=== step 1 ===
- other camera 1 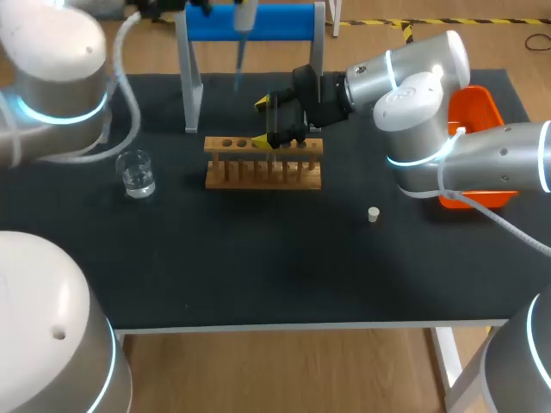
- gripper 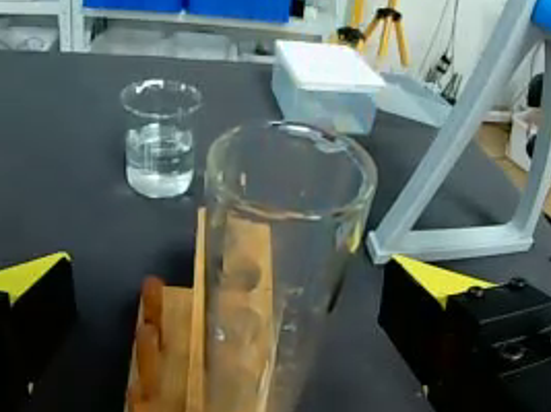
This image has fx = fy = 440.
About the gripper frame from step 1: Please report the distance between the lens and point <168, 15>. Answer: approximately 155cm
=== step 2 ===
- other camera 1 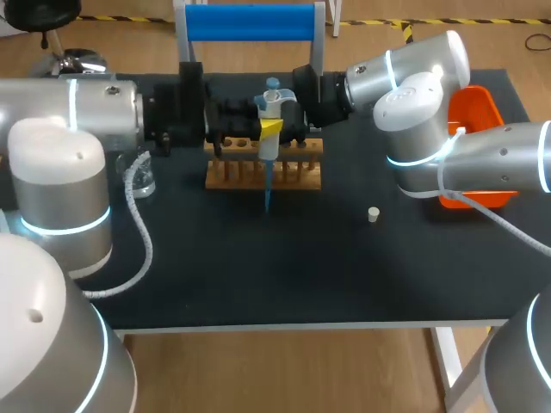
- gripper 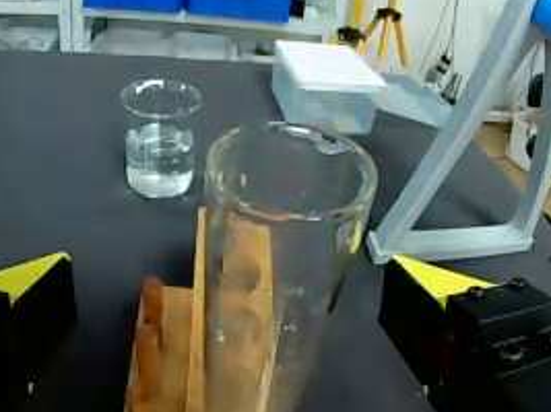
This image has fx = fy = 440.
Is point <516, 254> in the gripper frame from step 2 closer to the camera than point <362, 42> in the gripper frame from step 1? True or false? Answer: true
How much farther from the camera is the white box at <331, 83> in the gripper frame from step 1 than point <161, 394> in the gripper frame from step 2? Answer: 24cm
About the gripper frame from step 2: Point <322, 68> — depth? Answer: approximately 47cm
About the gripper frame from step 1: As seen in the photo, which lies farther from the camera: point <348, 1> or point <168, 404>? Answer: point <348, 1>
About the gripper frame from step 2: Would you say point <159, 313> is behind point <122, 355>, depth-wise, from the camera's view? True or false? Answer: false
